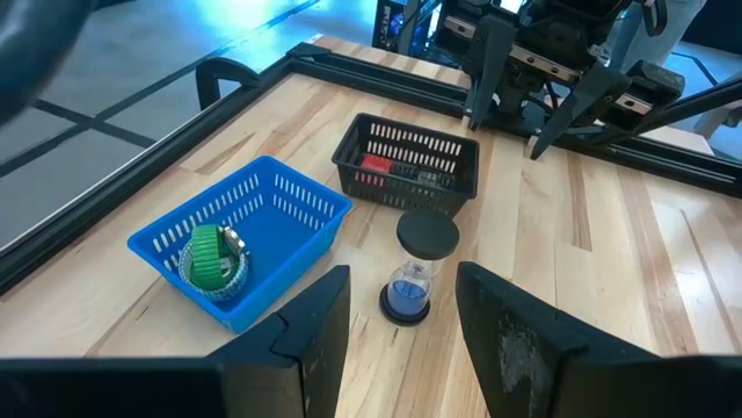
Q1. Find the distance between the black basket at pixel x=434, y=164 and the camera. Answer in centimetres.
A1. 48.1

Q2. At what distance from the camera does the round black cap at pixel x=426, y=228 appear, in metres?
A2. 0.276

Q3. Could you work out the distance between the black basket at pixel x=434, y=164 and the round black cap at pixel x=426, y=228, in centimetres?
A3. 22.1

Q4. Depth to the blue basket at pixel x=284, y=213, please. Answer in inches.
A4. 15.7

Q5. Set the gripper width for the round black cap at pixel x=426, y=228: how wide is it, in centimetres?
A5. 4.5

